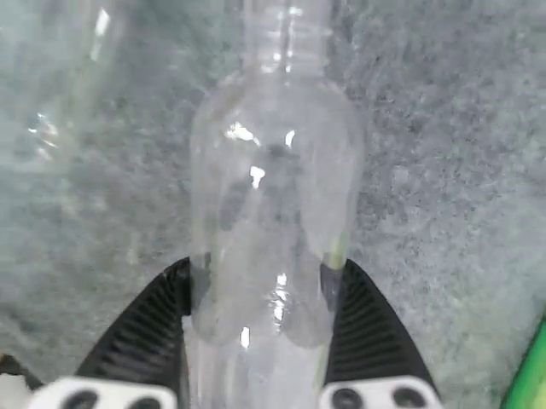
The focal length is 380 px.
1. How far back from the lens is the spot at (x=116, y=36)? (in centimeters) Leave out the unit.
14.6
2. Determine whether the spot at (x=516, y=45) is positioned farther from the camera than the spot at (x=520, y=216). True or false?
False.
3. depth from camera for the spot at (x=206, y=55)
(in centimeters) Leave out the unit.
15.2
